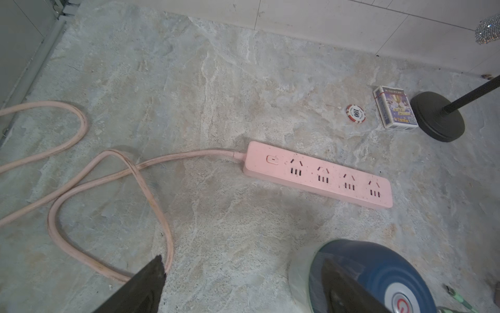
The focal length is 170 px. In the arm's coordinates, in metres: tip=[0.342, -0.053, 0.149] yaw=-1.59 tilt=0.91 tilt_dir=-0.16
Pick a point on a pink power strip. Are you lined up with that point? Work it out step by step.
Pink power strip: at (278, 165)
Spot straight below the gripper: (223, 255)
Gap right in the image ≈ 0.070 m
Gap up in the image ≈ 0.104 m
Image right, in the arm's axes = (cos(yaw), sin(yaw)) = (cos(-1.59), sin(-1.59)) = (-0.019, -1.000)
Image up, in the arm's axes = (-sin(yaw), cos(yaw)) = (1.000, -0.019)
Move = gap right × image right + gap up × image up = 0.070 × (-0.019, -1.000) + 0.104 × (1.000, -0.019) = (0.103, -0.072) m
New position = tip + move = (0.342, -0.053) + (0.103, -0.072) = (0.445, -0.125) m
Length of the move = √(0.103² + (-0.072)²) = 0.126 m
Lined up (within 0.02 m)? 0.126 ≥ 0.02, so no
